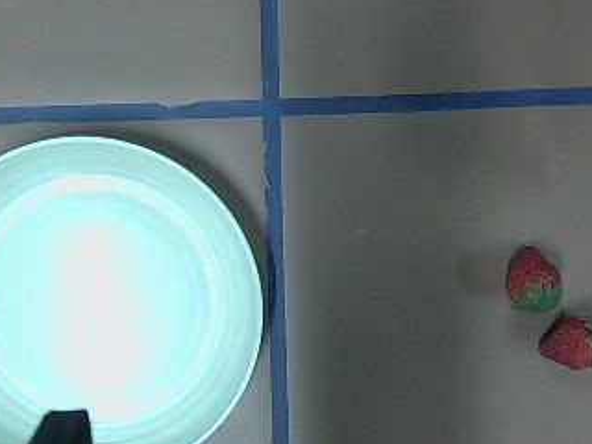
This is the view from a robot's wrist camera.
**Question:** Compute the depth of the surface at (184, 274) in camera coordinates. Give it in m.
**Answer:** Approx. 0.497 metres

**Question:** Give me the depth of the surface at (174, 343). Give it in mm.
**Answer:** Approx. 503 millimetres

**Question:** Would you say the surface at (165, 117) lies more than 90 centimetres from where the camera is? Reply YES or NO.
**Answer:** NO

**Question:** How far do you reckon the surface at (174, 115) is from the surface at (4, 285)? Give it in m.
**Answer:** Approx. 0.138 metres

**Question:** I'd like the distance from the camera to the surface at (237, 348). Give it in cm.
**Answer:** Approx. 49.7 centimetres

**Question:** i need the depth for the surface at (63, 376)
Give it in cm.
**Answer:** Approx. 50.5 centimetres

